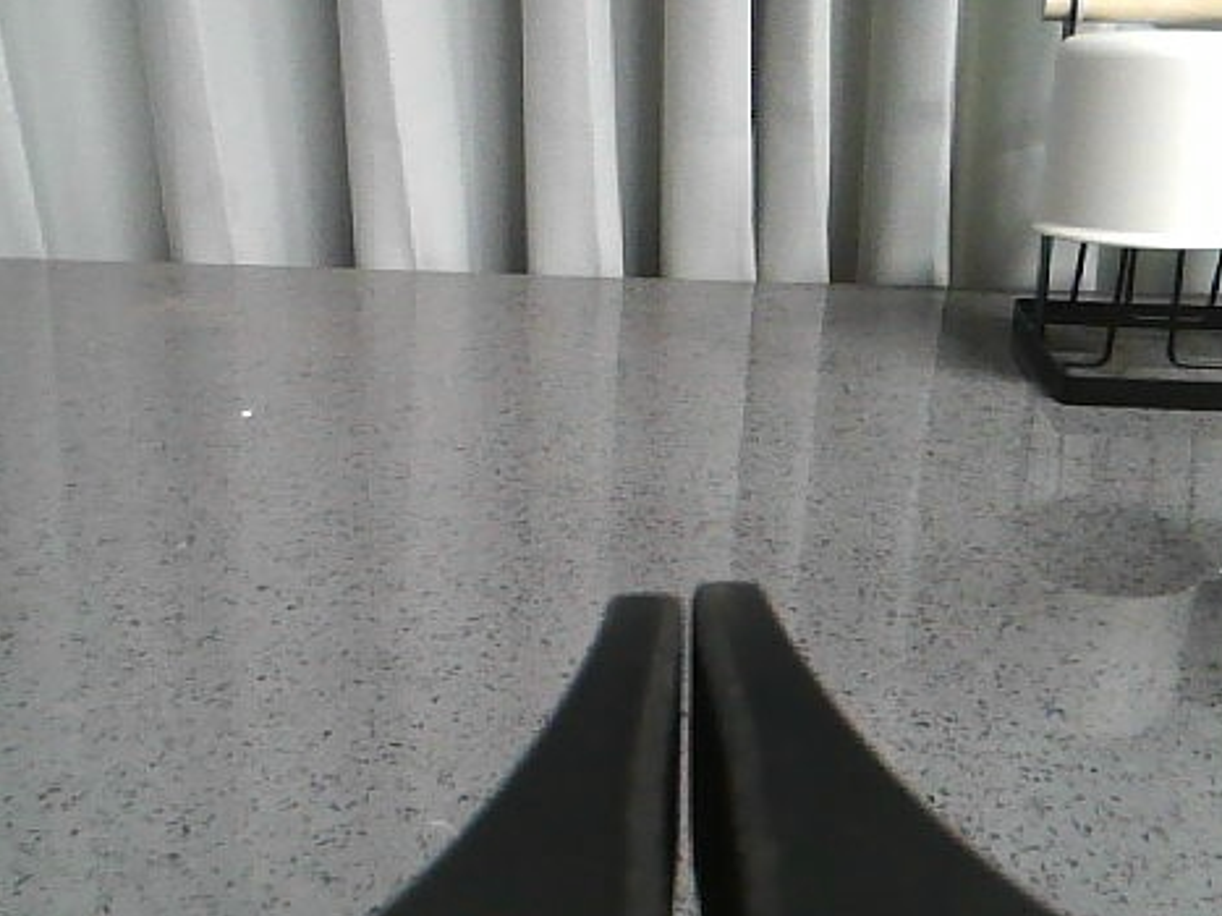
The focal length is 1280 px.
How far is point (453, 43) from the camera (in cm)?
76.3
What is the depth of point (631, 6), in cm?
75.7
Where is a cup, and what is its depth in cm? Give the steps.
Pixel: (1160, 108)
Opposite edges: (1191, 247), (1200, 32)
Apparent size = sqrt((1200 - 1191)^2 + (247 - 32)^2) = 215 px
Real size: about 8.6 cm
Distance = focal length * real size / apparent size = 1280 * 8.6 / 215 = 51.2 cm
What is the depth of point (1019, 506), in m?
0.474
